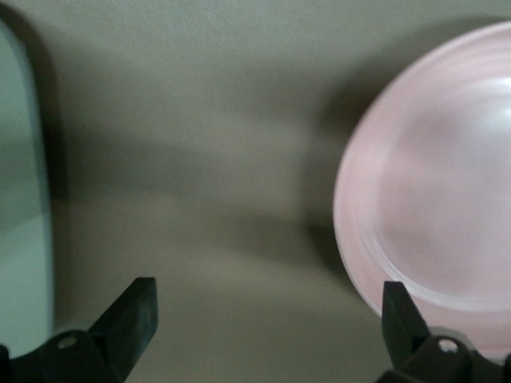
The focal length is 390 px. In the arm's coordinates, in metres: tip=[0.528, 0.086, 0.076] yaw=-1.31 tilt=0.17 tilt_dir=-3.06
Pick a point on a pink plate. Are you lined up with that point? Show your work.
Pink plate: pixel (472, 187)
Spot straight below the gripper: (281, 223)
Gap right in the image ~ 0.115 m
Gap up in the image ~ 0.024 m
Image right, in the arm's axes = (cos(yaw), sin(yaw)) = (cos(-1.31), sin(-1.31)) = (0.258, -0.966)
Image up, in the arm's axes = (-sin(yaw), cos(yaw)) = (0.966, 0.258)
Move = gap right * image right + gap up * image up = 0.115 * (0.258, -0.966) + 0.024 * (0.966, 0.258) = (0.053, -0.105) m
New position = tip + move = (0.528, 0.086) + (0.053, -0.105) = (0.581, -0.019) m
Distance to move = sqrt(0.053**2 + (-0.105)**2) = 0.118 m
Lined up (within 0.02 m)? 0.118 >= 0.02, so no
